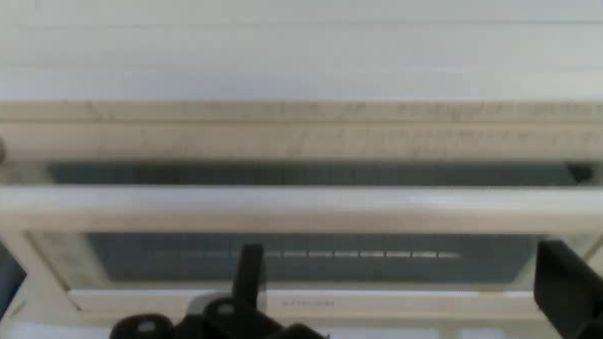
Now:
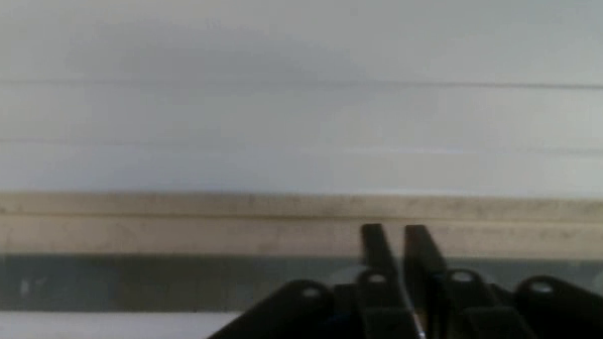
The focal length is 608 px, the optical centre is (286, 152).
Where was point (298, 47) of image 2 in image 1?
out of view
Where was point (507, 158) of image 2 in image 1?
[475, 75]
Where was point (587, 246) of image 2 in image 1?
[541, 145]
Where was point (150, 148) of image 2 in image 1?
[206, 72]
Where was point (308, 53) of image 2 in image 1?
[323, 3]
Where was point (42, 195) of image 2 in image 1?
[129, 104]
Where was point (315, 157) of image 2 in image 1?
[328, 77]
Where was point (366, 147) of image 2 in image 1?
[368, 69]
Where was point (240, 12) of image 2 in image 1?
out of view
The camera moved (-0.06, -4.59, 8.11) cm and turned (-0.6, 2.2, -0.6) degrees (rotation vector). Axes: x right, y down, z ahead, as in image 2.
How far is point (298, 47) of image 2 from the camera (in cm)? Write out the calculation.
Same point in image 1: out of view, so can't triangulate
Depth ≈ 27.6 cm
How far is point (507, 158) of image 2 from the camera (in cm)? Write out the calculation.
Same point in image 1: (475, 75)
Lens distortion: small
Without the rotation = (475, 75) rotated by (0.6, -2.2, 0.6) degrees = (451, 71)
Disparity in y = 71 − 158 = -87 px
Pixels from centre = 71 − 152 = -81 px
Depth = (focal length × move down − pixels from centre × move ahead) ÷ disparity = (608 × (-4.59) − (-81) × 8.11) ÷ (-87) = (-2790.72 − (-656.91)) ÷ (-87) = -2133.81 ÷ (-87) = 24.5 cm
